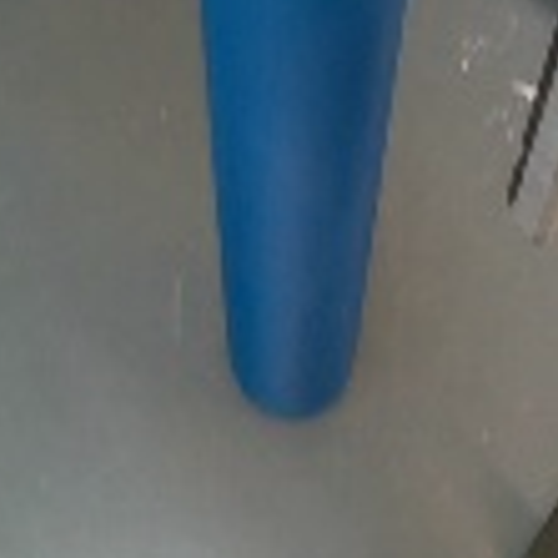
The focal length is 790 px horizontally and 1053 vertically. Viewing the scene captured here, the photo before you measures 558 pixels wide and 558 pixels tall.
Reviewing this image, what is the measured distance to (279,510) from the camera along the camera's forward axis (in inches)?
9.02

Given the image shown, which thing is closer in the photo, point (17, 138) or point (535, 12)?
point (17, 138)

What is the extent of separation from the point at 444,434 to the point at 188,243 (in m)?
0.093

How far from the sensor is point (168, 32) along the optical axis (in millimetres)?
295

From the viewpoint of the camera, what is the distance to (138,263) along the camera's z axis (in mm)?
258

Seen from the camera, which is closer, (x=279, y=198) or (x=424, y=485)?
(x=279, y=198)

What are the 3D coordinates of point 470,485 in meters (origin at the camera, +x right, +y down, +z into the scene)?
(0.055, 0.044, 0.231)

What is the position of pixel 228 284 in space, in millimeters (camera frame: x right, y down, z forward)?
(-13, 0, 203)

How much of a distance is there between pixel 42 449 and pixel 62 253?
1.94 inches

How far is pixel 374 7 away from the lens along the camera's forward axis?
12.8 cm

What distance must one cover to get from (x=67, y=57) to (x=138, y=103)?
3.2 centimetres

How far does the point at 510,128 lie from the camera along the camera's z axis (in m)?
0.279

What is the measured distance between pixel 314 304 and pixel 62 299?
99mm

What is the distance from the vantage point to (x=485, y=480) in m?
0.232

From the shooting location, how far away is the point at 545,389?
0.242m

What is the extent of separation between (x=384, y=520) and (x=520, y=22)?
0.158 meters

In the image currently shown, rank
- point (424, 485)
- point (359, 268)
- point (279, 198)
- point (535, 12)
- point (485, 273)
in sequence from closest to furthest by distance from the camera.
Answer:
point (279, 198), point (359, 268), point (424, 485), point (485, 273), point (535, 12)

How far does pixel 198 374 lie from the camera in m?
0.244

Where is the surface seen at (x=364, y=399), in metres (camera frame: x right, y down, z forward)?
(0.026, 0.027, 0.241)

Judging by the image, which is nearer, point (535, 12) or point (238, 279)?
point (238, 279)

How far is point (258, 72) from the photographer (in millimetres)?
137

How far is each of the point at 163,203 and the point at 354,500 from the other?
0.097 meters

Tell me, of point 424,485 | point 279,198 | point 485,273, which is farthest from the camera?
point 485,273
